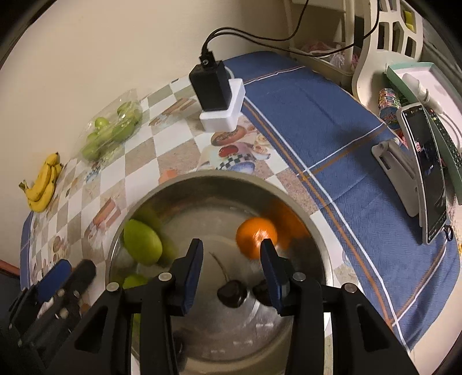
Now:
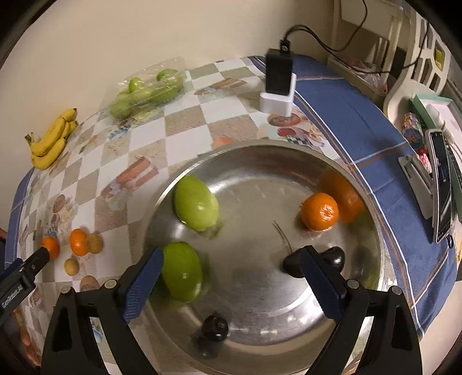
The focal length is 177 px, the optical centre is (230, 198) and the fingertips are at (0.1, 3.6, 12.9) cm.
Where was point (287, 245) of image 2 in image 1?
[224, 273]
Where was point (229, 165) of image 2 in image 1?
[168, 200]
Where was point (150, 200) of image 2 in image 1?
[111, 243]
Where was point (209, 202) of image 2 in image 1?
[151, 242]
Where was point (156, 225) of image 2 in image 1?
[118, 263]
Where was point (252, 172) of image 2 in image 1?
[191, 202]
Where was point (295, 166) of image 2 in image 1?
[229, 191]
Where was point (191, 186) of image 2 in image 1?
[135, 229]
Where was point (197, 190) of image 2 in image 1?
[140, 232]
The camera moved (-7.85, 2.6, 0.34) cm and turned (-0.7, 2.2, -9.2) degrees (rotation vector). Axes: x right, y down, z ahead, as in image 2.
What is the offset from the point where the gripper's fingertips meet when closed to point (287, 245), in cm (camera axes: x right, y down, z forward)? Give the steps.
Match in image 1: (224, 273)
Lens distortion: small
Without the rotation = (224, 273) rotated by (0.7, -2.2, 9.2) degrees = (206, 268)
Parallax in x = 206 - 287 = -81 px
Pixels from centre = 206 - 230 = -24 px
Depth = (focal length * move right - pixels from centre * move ahead) / parallax = (177 * (-7.85) - (-24) * 0.34) / (-81) = (-1389.45 - (-8.16)) / (-81) = -1381.29 / (-81) = 17.1 cm
Right of the camera ≈ 5.8 cm
Down from the camera ≈ 4.8 cm
Offset = (right, down, depth) - fingertips = (5.8, 4.8, 17.1) - (0.1, 3.6, 12.9) = (5.7, 1.2, 4.2) cm
Is that point where the fingertips would close? no
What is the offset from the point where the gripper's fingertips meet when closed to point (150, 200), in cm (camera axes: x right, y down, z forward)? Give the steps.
Match in image 1: (111, 243)
Lens distortion: too large to triangulate
Depth by eye ≈ 20.3 cm
Right of the camera ≈ -9.9 cm
Down from the camera ≈ 0.3 cm
Offset = (right, down, depth) - fingertips = (-9.9, 0.3, 20.3) - (0.1, 3.6, 12.9) = (-10.0, -3.3, 7.4) cm
Is that point where the fingertips would close? no
